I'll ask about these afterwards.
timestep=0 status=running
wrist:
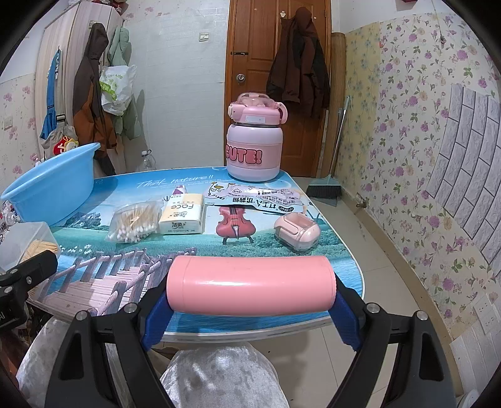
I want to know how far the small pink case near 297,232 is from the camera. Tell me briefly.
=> Somewhere near 0.182 meters.
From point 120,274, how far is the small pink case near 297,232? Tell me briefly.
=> Close to 0.180 meters.
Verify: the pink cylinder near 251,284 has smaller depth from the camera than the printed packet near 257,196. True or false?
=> True
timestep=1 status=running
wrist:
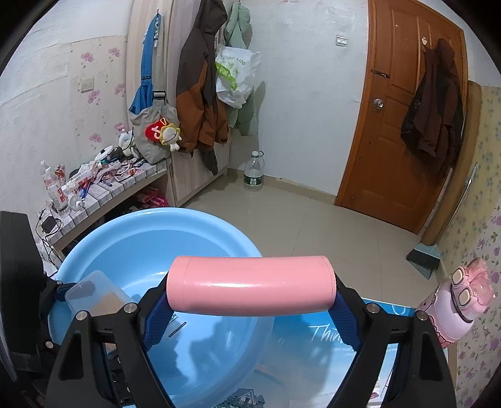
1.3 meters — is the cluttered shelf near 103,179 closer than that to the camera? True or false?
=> True
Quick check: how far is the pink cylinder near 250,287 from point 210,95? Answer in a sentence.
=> It comes to 0.966 meters.
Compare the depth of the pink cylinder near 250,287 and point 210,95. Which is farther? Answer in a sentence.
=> Point 210,95 is further.
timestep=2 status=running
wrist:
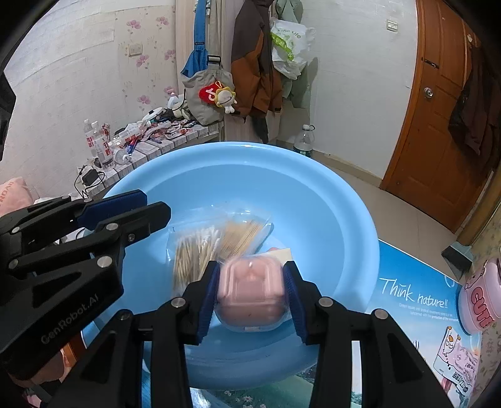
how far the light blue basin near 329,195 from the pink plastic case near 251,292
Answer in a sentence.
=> That's roughly 0.135 meters.
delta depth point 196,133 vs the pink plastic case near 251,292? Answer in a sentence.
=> My estimate is 0.781 meters.
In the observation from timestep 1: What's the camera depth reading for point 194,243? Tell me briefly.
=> 0.238 meters.
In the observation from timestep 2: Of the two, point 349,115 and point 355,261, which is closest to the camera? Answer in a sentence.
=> The closer one is point 355,261.
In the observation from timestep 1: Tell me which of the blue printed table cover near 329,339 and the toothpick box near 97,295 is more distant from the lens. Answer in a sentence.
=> The blue printed table cover is further away.
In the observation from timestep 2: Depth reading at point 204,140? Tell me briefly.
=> 0.945 meters from the camera.
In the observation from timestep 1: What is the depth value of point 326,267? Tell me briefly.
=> Close to 0.092 meters.
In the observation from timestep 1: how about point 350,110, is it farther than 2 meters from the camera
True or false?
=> False
